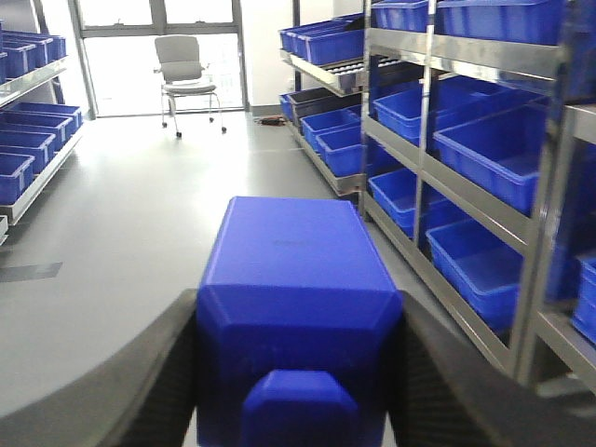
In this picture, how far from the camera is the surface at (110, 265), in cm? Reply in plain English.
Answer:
From the viewpoint of this photo, the surface at (110, 265) is 219.4 centimeters away.
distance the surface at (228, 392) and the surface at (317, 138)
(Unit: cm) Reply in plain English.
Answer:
Measured point to point, the surface at (228, 392) and the surface at (317, 138) are 276.9 centimeters apart.
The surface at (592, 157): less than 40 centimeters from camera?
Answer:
No
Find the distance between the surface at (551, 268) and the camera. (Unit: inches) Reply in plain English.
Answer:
The surface at (551, 268) is at a depth of 43.3 inches.
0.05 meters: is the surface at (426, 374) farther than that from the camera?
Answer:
Yes
